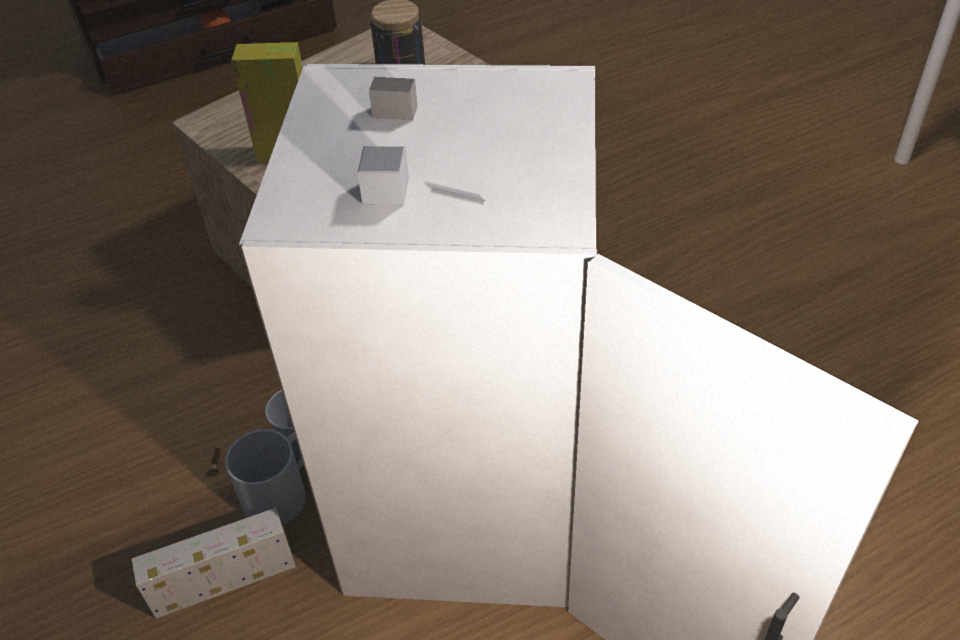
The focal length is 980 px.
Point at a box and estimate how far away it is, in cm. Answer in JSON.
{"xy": [213, 563], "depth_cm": 125.4}
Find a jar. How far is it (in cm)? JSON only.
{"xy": [397, 33], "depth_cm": 152.8}
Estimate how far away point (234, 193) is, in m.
1.518
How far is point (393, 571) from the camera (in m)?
1.243
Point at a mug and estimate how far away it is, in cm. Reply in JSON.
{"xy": [263, 464], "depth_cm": 141.2}
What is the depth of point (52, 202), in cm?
189.7
